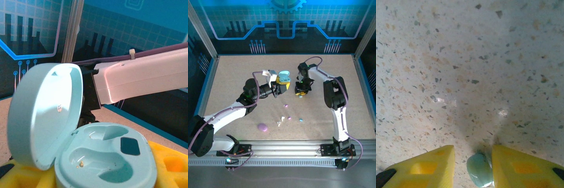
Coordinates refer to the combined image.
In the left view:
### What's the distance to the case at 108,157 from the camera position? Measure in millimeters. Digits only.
65

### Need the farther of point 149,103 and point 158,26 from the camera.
point 149,103

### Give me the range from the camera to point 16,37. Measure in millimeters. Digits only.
559

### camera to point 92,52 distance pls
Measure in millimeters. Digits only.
759

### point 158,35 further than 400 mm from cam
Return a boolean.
True

